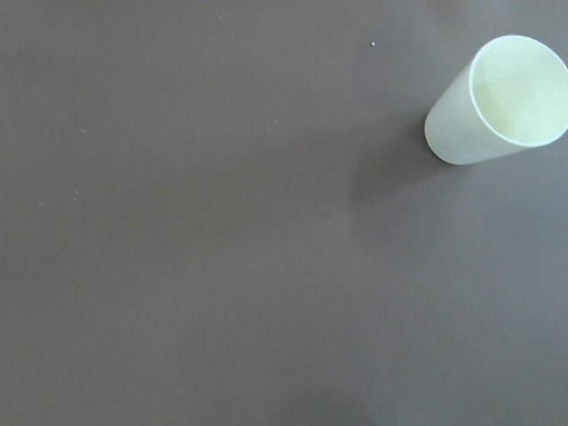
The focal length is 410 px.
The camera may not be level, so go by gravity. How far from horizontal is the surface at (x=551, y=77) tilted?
84 deg.

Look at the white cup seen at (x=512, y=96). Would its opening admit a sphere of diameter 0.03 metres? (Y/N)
Y.

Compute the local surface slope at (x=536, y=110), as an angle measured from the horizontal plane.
85 deg.

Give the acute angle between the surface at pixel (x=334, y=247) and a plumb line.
90 deg.

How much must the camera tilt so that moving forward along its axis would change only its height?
12 deg.

